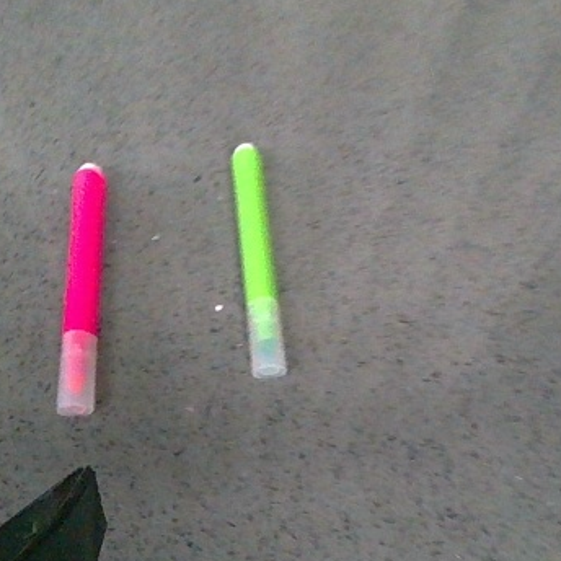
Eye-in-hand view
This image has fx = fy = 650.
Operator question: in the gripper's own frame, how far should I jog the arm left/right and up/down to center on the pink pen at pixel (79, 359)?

Left by 11cm / down by 8cm

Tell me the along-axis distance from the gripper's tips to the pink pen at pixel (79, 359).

16cm

